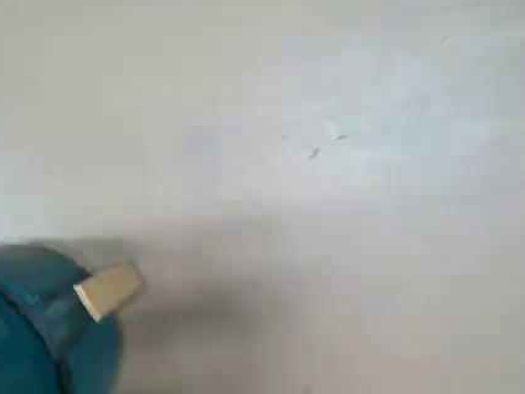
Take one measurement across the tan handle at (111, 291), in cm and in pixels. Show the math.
Physical size ≈ 4.1 cm
Opposite edges: (100, 271), (119, 305)
Apparent size = sqrt((119 - 100)^2 + (305 - 271)^2) = 39 px
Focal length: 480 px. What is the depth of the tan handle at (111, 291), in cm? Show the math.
Distance from the camera = focal length * physical size / apparent size = 480 * 4.1 / 39 = 50.5 cm
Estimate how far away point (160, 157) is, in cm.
51.9
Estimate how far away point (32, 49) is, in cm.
50.6
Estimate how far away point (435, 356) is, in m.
0.539
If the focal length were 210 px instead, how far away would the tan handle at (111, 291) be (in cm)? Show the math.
Distance from the camera = focal length * physical size / apparent size = 210 * 4.1 / 39 = 22.1 cm
